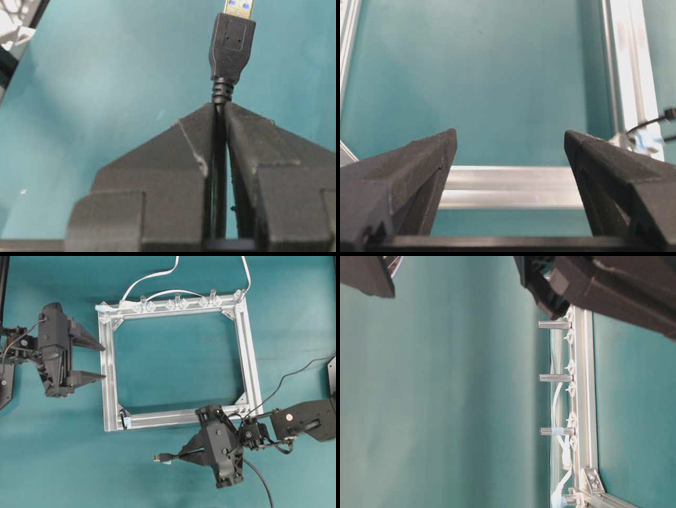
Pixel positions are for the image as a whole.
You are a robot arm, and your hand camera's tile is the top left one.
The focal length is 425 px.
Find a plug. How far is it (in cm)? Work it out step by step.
Pixel: (232, 46)
Edge pixels: (211, 43), (250, 50)
Size in pixels = √((250 - 211)² + (50 - 43)²) = 40 px
Physical size ≈ 1.5 cm
Distance = focal length · physical size / size in pixels = 425 · 1.5 / 40 = 15.9 cm
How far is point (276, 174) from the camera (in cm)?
7.9
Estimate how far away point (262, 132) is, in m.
0.109
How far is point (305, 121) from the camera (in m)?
0.242
